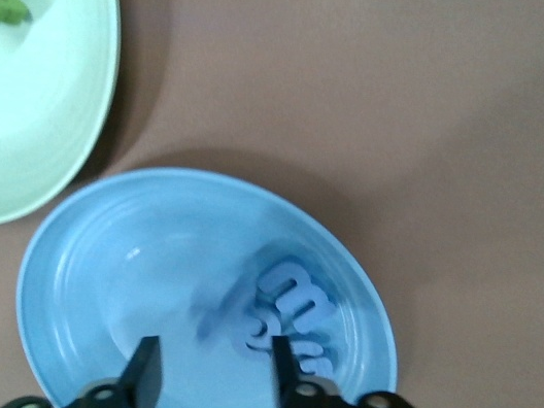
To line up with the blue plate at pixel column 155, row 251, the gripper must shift left.
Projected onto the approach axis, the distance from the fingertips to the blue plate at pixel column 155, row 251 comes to 55 mm.
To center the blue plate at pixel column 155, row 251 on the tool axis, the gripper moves 35 mm left and 31 mm up.
